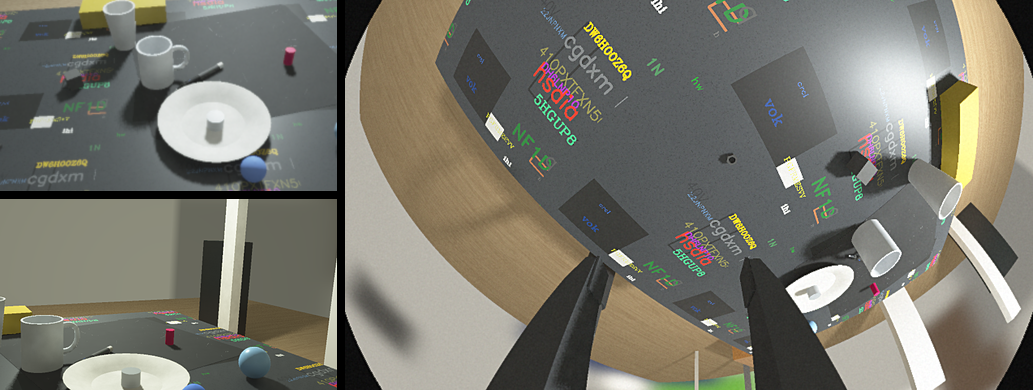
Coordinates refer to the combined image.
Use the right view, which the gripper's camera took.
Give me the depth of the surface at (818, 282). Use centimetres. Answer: 44.0 centimetres
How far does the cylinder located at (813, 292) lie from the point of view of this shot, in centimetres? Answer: 43.2 centimetres
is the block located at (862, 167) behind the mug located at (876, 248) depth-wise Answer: no
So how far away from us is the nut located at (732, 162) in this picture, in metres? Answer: 0.286 metres
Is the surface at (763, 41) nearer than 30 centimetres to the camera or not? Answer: yes
